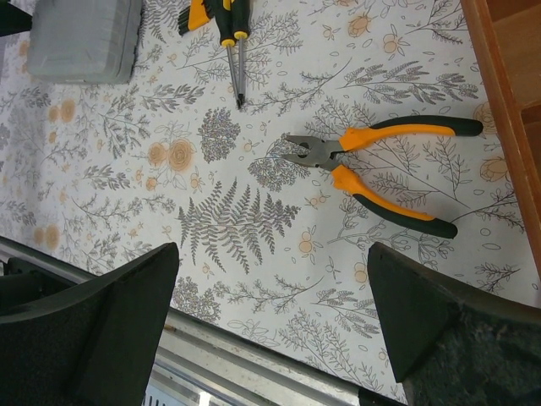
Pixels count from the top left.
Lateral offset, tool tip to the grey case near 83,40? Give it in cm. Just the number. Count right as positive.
-25.1
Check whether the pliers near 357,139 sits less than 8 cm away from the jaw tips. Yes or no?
no
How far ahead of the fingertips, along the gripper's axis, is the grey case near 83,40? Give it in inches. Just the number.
14.2
